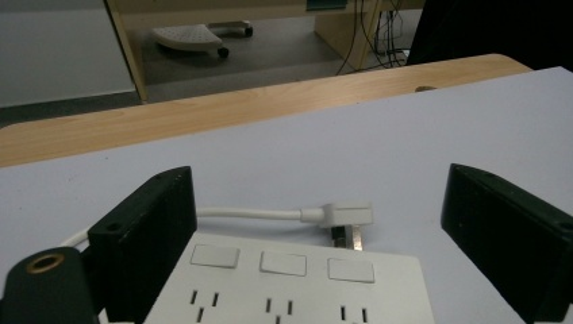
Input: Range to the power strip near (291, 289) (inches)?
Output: roughly 7.0 in
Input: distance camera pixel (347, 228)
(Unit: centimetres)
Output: roughly 21.5 cm
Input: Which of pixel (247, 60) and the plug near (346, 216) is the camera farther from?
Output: pixel (247, 60)
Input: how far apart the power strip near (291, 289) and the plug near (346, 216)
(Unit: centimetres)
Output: roughly 6.3 cm
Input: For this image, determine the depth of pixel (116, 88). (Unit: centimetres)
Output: roughly 127.2 cm
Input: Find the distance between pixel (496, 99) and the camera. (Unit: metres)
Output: roughly 0.394 m
